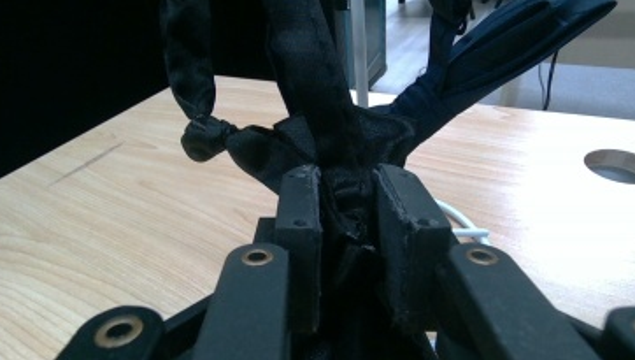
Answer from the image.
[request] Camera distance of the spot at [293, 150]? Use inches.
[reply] 4.9 inches
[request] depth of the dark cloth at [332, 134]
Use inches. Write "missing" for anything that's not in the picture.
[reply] 4.3 inches
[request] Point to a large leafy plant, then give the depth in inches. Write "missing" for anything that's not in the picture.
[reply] missing
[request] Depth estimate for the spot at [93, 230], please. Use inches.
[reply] 12.3 inches
